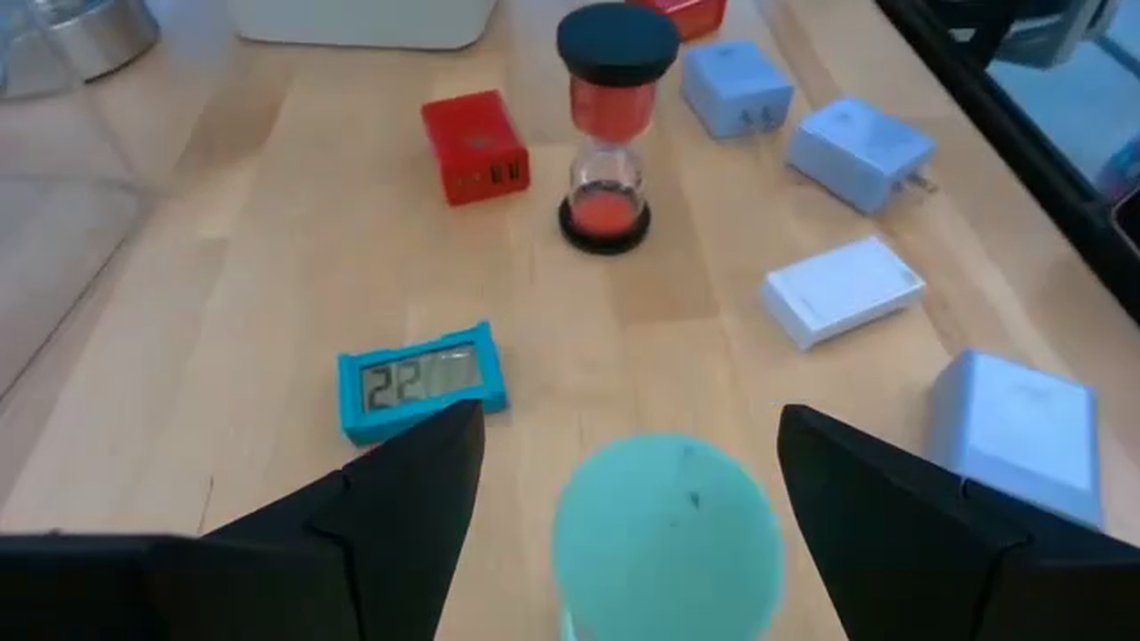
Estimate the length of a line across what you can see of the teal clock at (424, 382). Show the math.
Physical span ≈ 6.3 cm
Edges: (338, 403), (501, 365)
Span in the image = √((501 - 338)² + (403 - 365)²) = 167 px
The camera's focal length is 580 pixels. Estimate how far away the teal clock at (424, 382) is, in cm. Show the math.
Depth = focal length · physical span / span in the image = 580 · 6.3 / 167 = 21.9 cm
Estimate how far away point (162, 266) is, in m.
0.280
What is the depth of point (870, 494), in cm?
7.8
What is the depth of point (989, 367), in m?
0.211
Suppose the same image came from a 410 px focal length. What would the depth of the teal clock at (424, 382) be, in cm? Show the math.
Depth = focal length · physical span / span in the image = 410 · 6.3 / 167 = 15.5 cm
